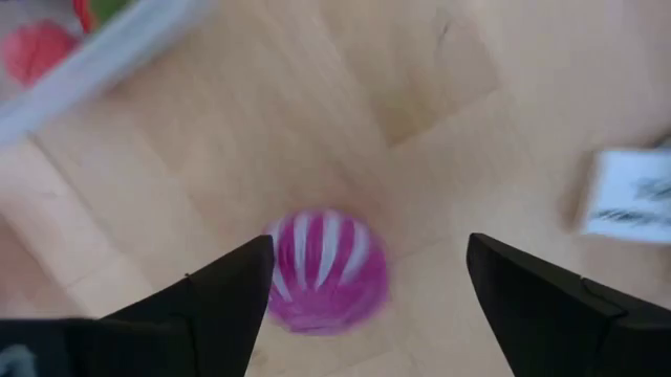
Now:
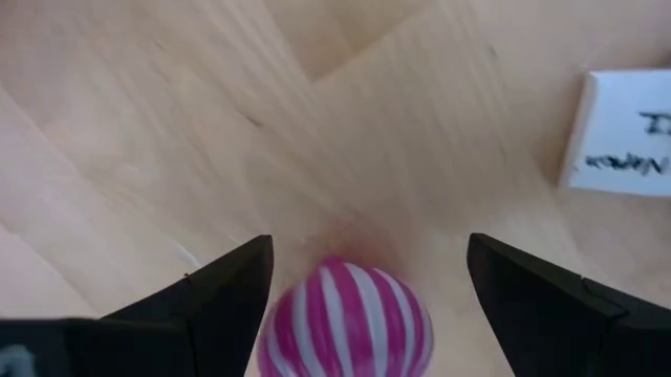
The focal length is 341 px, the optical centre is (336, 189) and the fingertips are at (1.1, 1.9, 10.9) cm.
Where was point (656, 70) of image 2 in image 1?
[652, 151]
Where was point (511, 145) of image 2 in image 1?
[537, 199]
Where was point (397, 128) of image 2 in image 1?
[450, 183]
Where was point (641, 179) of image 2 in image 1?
[643, 229]
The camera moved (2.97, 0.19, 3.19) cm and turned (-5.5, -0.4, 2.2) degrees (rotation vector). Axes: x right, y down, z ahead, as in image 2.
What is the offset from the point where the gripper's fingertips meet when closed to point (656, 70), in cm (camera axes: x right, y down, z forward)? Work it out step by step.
In image 1: (652, 151)
Lens distortion: small
Corrected for the turn = (652, 151) rotated by (5.5, 0.4, -2.2) degrees = (660, 104)
Parallax in y = 104 - 70 = 34 px
Pixels from centre = 104 - 189 = -85 px
Depth = (focal length * move down - pixels from centre * move ahead) / parallax = (341 * 0.19 - (-85) * 3.19) / 34 = (64.79 - (-271.15)) / 34 = 335.94 / 34 = 9.9 cm
Right of the camera = (x - centre x) * depth / focal length = (656 - 336) * 9.9 / 341 = 9.3 cm
Down from the camera = (y - centre y) * depth / focal length = (70 - 189) * 9.9 / 341 = -3.5 cm
From the fingertips = (right, down, depth) - fingertips = (9.3, -3.5, 9.9) - (1.1, 1.9, 10.9) = (8.2, -5.4, -1.0) cm
Between the fingers? no
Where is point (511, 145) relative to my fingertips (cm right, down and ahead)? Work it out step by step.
In image 1: (537, 199)
Lens distortion: small, but the point shifts too little to triangulate reliably
Depth by eye: about 10.9 cm
Right of the camera = (x - centre x) * depth / focal length = (511 - 336) * 10.9 / 341 = 5.6 cm
Down from the camera = (y - centre y) * depth / focal length = (145 - 189) * 10.9 / 341 = -1.4 cm
From the fingertips = (right, down, depth) - fingertips = (5.6, -1.4, 10.9) - (1.1, 1.9, 10.9) = (4.5, -3.3, 0.0) cm
Between the fingers? no
